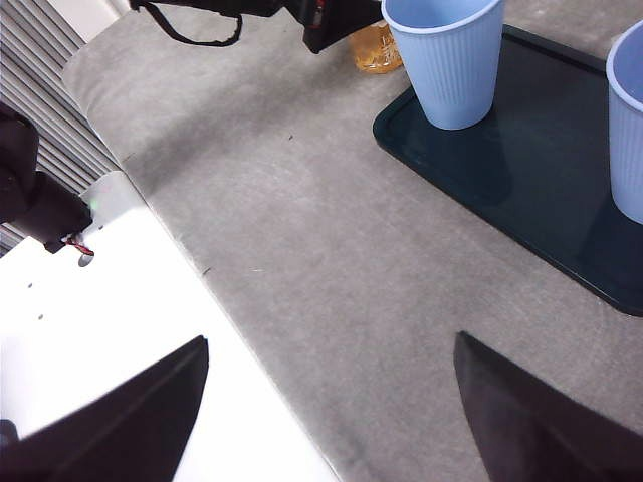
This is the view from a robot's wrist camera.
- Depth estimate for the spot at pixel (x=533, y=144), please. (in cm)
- Looks like 35 cm.
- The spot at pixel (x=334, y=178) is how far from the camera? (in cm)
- 40 cm or so.
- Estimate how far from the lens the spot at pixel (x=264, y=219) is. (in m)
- I'd estimate 0.41 m.
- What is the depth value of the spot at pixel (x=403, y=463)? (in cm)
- The camera is 27 cm from the spot at pixel (x=403, y=463).
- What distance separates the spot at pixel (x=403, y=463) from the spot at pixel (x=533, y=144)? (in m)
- Around 0.25 m, point to point.
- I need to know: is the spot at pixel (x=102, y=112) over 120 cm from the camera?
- No.
